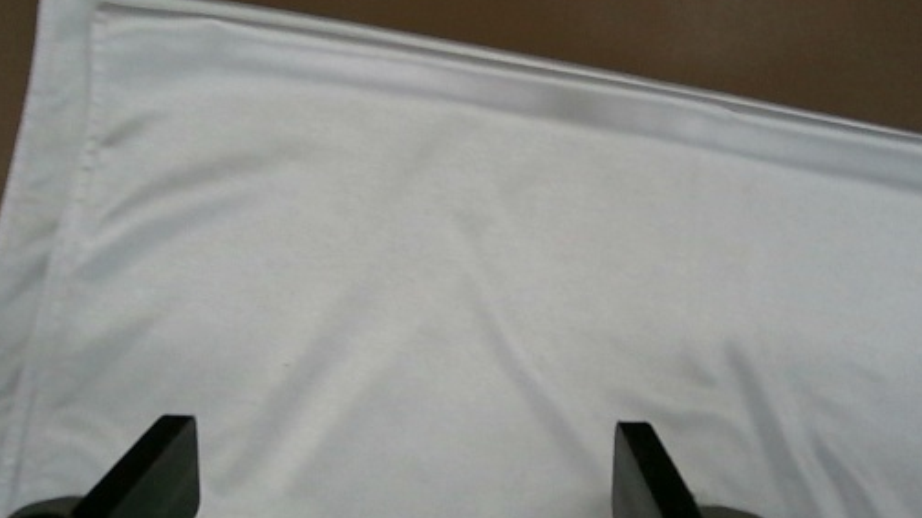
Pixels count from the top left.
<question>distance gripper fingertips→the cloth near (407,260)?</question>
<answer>The cloth near (407,260) sits 13.1 in from the gripper's fingertips.</answer>
